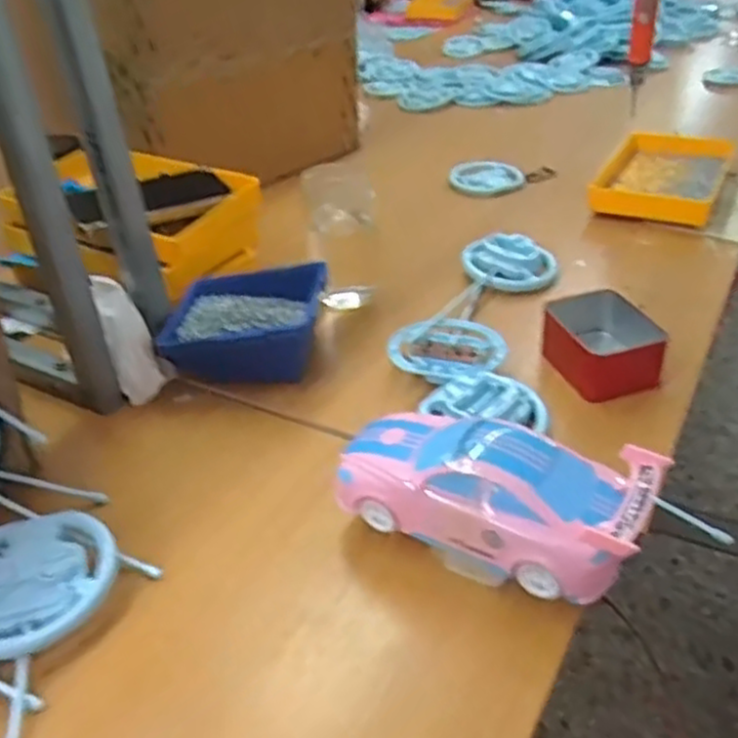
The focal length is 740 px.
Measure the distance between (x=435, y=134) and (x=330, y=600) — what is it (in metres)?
1.00

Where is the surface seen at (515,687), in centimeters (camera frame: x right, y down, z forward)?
(8.4, 18.2, 42.4)

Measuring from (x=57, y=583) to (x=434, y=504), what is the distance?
0.800 ft

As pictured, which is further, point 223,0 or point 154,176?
point 223,0

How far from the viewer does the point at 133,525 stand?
1.804 ft

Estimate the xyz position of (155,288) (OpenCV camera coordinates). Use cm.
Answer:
(-18.6, -7.1, 65.7)

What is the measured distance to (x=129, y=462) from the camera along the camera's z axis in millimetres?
611

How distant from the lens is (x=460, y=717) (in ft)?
1.35

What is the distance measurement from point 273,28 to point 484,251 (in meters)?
0.44

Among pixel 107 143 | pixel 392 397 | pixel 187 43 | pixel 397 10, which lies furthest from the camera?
pixel 397 10

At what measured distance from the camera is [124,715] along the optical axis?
0.44m

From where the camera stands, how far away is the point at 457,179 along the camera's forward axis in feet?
3.23

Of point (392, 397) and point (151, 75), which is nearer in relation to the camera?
point (392, 397)

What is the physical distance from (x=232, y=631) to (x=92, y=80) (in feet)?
1.32

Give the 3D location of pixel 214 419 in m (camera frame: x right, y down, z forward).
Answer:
(-0.132, 0.043, 0.644)

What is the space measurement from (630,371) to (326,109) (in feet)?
2.23

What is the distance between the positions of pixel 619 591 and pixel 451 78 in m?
0.96

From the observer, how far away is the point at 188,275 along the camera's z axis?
74.7cm

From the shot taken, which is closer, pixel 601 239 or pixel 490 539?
pixel 490 539

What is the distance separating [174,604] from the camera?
492 millimetres

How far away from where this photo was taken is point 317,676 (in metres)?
0.44

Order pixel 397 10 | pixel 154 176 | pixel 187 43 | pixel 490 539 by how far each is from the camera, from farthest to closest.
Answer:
pixel 397 10, pixel 187 43, pixel 154 176, pixel 490 539

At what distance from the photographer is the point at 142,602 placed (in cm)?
49.4
